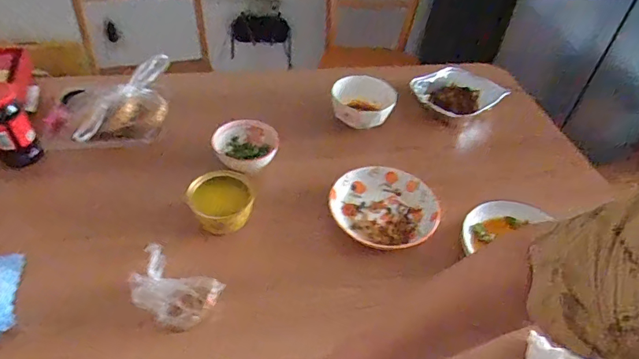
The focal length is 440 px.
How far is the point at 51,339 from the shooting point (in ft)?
1.795

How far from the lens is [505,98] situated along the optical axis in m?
0.851

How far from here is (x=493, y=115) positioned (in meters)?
0.853

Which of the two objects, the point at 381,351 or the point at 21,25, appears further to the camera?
the point at 21,25

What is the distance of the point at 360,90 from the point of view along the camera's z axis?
0.840 meters

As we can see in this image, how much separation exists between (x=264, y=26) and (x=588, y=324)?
1.474 metres

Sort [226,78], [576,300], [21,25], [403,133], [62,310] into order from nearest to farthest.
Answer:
1. [576,300]
2. [62,310]
3. [403,133]
4. [226,78]
5. [21,25]

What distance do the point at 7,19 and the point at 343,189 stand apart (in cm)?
137.3

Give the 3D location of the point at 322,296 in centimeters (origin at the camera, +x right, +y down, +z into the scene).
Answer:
(0.4, 16.6, 62.4)

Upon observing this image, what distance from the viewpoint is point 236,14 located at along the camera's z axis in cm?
150.6

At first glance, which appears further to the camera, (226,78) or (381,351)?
(226,78)

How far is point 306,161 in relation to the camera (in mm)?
825

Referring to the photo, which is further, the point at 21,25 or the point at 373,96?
the point at 21,25

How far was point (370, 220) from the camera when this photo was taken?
2.309 ft

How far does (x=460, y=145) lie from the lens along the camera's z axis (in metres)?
0.862

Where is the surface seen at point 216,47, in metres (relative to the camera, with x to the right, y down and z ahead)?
(-0.367, -0.469, 1.561)

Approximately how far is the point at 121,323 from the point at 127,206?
0.251 metres

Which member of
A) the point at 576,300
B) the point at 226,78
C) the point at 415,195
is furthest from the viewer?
the point at 226,78

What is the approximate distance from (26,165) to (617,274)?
2.659ft

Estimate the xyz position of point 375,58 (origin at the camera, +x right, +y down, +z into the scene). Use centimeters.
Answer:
(18.7, -40.8, 147.1)

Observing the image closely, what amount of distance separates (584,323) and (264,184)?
52.5cm

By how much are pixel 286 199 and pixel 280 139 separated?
0.133 meters

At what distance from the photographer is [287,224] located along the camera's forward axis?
72.4cm
